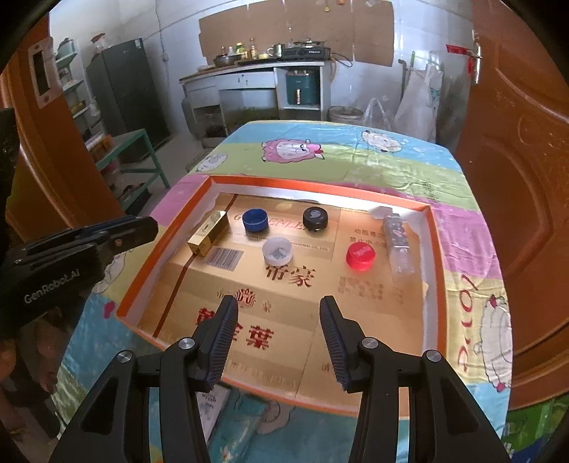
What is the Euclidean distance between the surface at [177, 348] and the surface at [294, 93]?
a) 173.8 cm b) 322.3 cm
a
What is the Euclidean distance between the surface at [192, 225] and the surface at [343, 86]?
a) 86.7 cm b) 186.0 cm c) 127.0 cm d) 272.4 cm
b
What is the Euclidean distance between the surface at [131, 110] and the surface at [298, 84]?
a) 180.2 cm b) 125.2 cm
a
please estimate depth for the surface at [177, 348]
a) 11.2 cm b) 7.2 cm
b
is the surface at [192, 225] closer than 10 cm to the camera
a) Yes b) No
b
